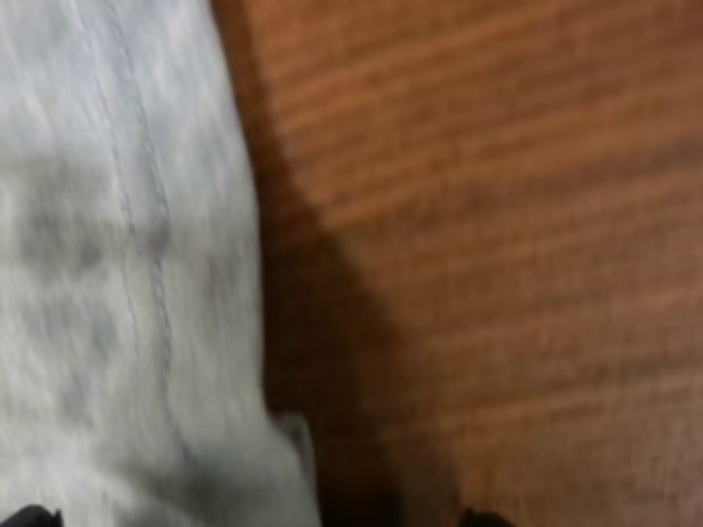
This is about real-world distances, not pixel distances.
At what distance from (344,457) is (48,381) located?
51mm

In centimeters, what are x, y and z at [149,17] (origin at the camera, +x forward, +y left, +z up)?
(10.0, 3.1, 3.7)

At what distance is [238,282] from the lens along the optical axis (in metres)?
0.101

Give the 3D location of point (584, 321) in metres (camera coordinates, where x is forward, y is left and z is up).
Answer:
(0.098, -0.032, -0.008)

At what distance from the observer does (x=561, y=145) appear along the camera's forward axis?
0.097 metres

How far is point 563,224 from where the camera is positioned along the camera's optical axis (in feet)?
0.319

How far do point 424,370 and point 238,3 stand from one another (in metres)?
0.061

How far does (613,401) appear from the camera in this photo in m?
0.098

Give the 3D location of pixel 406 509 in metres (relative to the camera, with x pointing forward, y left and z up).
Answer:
(0.103, -0.008, -0.038)

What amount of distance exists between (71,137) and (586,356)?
8.4cm

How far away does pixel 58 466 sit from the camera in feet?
0.352

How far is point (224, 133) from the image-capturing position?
10.1 centimetres

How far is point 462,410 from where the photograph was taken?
10.1cm

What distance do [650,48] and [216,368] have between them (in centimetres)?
7.4

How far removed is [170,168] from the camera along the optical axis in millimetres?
102

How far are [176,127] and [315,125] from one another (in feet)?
0.070

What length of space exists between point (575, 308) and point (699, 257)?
0.055 feet

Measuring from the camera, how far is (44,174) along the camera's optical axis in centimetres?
10.4
